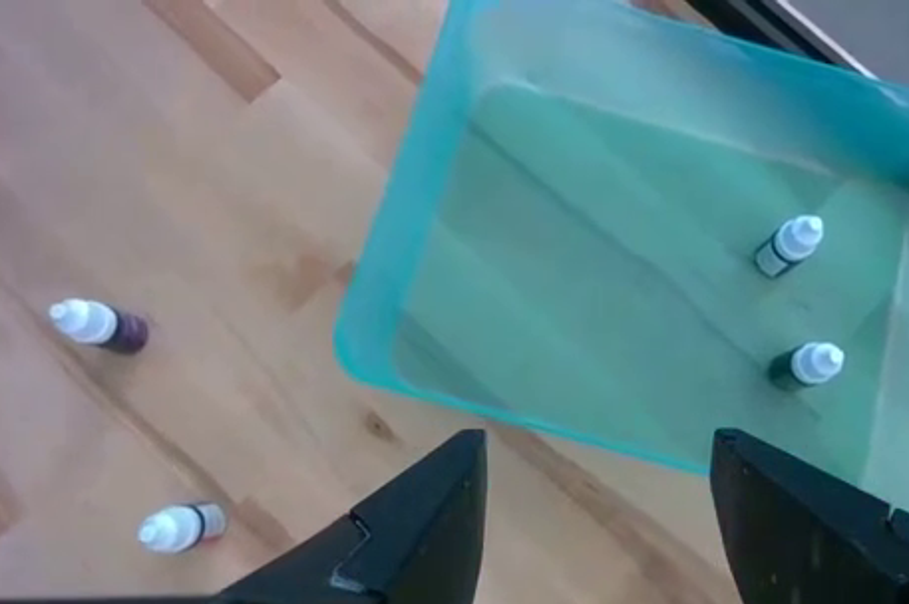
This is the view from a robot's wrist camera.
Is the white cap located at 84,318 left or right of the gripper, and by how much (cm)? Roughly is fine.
20 cm to the left
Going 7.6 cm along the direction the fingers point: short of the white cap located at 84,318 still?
yes
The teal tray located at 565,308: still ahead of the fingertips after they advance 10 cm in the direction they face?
yes
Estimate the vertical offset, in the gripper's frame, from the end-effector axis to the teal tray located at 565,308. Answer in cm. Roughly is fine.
4 cm down
